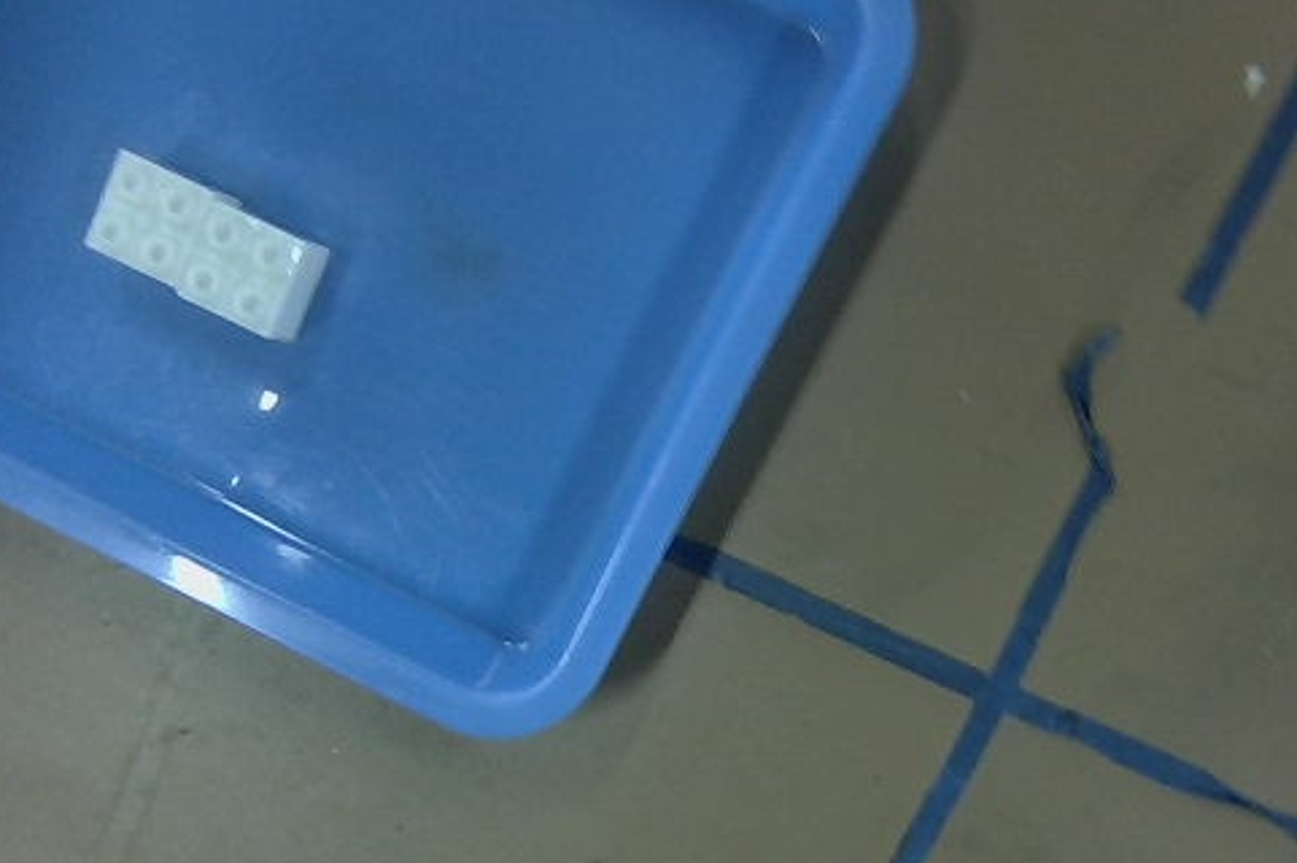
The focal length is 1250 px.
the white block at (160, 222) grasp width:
33 mm
